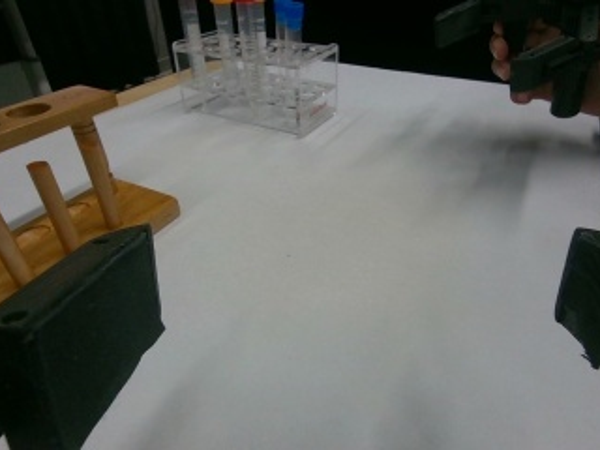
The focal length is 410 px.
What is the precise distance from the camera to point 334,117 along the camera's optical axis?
0.449 m

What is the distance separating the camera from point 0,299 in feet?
0.701

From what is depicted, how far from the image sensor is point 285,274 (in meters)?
0.246

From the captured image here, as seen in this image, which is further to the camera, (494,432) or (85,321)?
(494,432)

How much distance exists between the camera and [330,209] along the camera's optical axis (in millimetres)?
301

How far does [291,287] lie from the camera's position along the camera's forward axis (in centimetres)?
23.7

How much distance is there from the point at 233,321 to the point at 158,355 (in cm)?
4.0

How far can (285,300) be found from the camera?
22.9cm

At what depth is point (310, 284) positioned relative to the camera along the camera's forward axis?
0.784 ft

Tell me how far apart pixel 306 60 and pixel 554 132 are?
261 millimetres

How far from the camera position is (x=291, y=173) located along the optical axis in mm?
347

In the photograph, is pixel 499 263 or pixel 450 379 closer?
pixel 450 379

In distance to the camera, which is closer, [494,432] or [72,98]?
[494,432]

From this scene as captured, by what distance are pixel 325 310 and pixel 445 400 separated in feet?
0.244

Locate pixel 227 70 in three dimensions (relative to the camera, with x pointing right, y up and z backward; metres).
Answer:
(-0.073, 0.158, -0.419)

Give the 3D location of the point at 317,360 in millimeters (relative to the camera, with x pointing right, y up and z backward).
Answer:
(9, -66, -196)

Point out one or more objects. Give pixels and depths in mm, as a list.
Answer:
- wooden rack (4, 244): 205 mm

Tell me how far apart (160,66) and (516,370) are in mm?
2895
